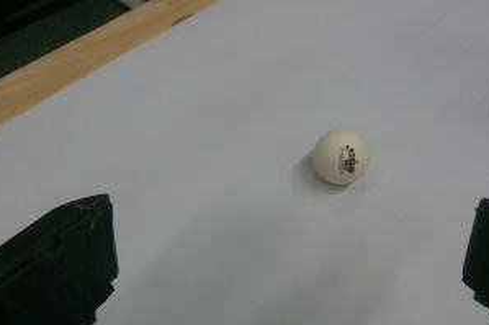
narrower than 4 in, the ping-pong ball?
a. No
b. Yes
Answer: b
